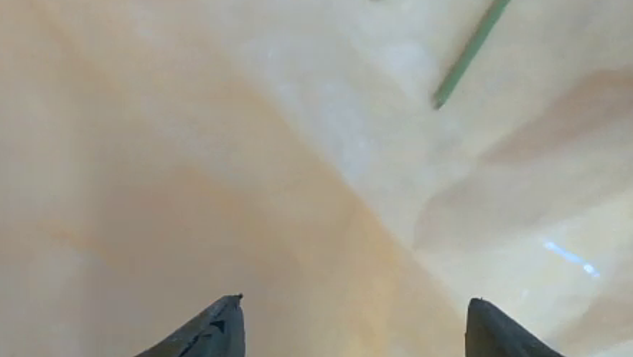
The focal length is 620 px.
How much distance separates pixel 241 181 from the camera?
250mm

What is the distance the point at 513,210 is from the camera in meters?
0.29

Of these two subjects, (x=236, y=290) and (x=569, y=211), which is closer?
(x=236, y=290)

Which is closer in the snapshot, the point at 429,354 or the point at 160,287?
the point at 160,287

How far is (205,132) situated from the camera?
0.24 metres

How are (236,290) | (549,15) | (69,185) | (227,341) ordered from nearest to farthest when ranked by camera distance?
(227,341) → (69,185) → (236,290) → (549,15)

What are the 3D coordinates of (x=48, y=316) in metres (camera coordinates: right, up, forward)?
(-0.101, -0.052, 0.235)

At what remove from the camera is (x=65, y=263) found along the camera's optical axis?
235 mm

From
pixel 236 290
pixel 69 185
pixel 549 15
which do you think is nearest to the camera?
pixel 69 185

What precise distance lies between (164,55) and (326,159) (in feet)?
0.24

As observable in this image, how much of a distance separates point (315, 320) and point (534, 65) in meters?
0.15

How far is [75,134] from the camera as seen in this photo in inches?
9.13

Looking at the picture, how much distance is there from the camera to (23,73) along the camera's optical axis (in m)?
0.23

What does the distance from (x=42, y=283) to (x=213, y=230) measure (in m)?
0.07

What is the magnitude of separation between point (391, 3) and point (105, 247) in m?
0.15

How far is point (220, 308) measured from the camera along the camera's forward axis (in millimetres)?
131

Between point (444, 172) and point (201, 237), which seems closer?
point (201, 237)

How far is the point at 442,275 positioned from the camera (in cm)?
28.0

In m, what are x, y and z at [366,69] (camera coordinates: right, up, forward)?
(0.021, 0.044, 0.259)

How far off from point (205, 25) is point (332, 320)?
0.13 metres

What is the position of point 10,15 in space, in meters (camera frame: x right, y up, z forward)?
(-0.103, 0.055, 0.223)

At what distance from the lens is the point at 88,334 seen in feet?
0.79

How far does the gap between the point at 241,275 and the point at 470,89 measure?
12.7 centimetres
